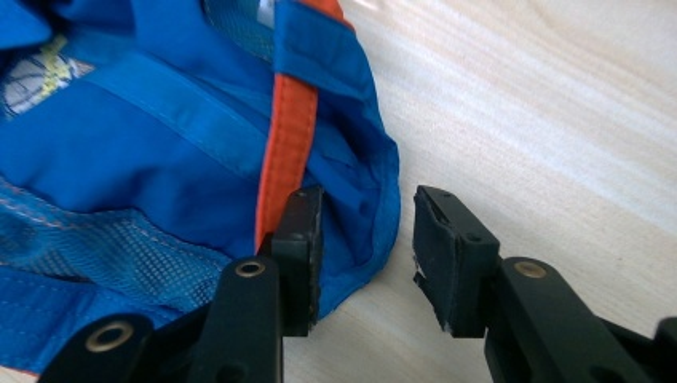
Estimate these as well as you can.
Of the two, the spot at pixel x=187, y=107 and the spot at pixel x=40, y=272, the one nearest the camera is the spot at pixel x=187, y=107.
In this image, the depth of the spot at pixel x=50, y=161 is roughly 0.088 meters.
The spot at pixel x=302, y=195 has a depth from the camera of 0.088 meters.
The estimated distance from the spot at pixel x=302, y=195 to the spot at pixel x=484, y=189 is 0.072 meters.
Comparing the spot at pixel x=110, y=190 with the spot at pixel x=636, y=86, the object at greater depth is the spot at pixel x=636, y=86.
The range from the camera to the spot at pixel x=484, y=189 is 0.125 meters.
